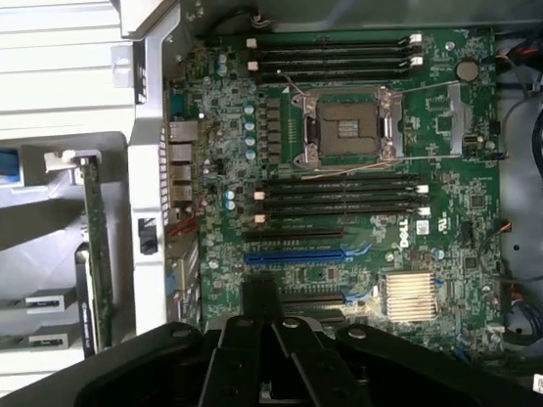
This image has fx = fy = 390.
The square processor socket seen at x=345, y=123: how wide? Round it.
0.06 meters
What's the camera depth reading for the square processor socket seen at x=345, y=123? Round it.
0.36 meters
